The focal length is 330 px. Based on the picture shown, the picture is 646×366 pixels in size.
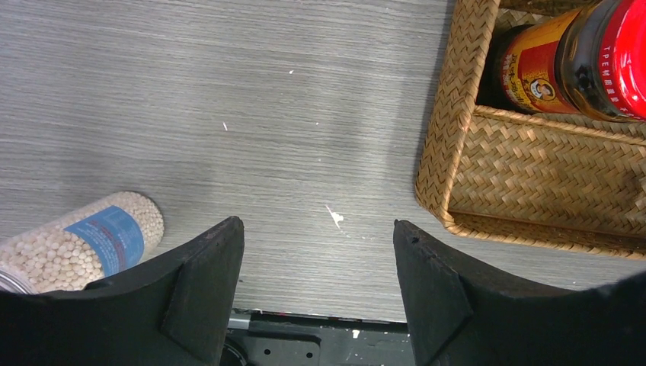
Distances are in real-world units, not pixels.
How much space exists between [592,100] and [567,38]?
34 mm

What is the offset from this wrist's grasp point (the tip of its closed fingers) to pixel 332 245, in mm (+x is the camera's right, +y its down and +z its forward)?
(11, 36, 148)

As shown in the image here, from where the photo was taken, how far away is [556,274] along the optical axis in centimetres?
30.9

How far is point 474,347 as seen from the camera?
71 mm

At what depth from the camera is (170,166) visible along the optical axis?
0.910 feet

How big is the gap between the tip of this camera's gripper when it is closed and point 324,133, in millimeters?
138

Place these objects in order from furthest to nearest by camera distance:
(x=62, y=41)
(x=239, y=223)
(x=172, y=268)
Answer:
(x=62, y=41) > (x=239, y=223) > (x=172, y=268)

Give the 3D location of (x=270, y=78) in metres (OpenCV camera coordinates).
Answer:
(-0.042, -0.085, 0.263)

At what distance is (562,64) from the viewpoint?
0.163m

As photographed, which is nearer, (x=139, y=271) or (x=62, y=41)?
(x=139, y=271)

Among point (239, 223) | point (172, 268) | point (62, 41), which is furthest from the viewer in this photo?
point (62, 41)

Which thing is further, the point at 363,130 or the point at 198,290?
the point at 363,130

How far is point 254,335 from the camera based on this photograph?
12.28 inches

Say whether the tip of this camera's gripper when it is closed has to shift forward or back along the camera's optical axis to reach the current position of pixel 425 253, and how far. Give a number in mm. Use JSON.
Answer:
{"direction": "back", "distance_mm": 47}

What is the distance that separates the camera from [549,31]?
0.180m

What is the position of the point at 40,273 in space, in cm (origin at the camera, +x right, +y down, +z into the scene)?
(-14.5, 4.5, 16.7)

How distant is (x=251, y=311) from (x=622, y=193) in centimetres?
35.5

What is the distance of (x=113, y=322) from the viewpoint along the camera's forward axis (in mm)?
57

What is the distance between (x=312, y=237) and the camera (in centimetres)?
29.5

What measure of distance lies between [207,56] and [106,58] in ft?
0.262

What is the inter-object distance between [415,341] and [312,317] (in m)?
0.222

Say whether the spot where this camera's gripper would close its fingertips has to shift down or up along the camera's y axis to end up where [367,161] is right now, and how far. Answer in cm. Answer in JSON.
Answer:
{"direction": "up", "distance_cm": 3.8}

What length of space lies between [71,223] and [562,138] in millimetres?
375

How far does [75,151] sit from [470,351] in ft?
1.046

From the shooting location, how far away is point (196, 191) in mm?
283

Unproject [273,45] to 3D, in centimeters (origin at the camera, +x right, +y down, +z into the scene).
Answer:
(-3.8, -10.9, 25.7)

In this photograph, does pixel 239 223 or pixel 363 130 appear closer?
pixel 239 223
